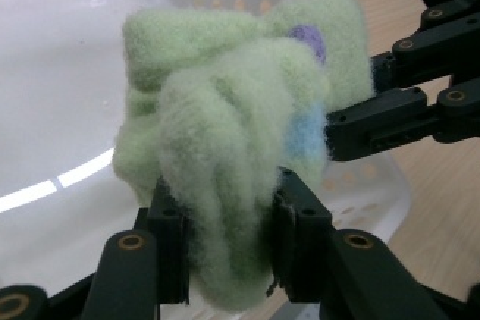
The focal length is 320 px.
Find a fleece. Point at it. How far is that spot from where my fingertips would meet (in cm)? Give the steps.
Where the fingertips would meet: at (226, 188), depth ≈ 11.4 cm
Fleece: at (222, 148), depth ≈ 7.2 cm
Ahead = object depth - fingertip depth = 7.2 - 11.4 = -4.2 cm
Right of the fingertips ≈ -0.4 cm
Down from the fingertips ≈ -1.2 cm
Distance = √(ahead² + right² + down²) = √((-4.2)² + (-0.4)² + (-1.2)²) = 4.4 cm
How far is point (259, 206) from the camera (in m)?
0.082
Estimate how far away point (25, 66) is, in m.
0.196
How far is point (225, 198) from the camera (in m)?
0.078
